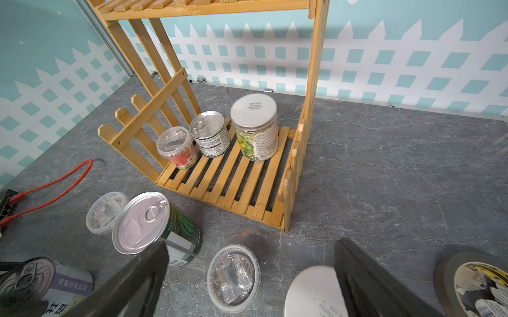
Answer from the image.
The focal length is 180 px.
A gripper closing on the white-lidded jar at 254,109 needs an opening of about 3in.
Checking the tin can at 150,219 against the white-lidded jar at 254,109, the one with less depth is the tin can.
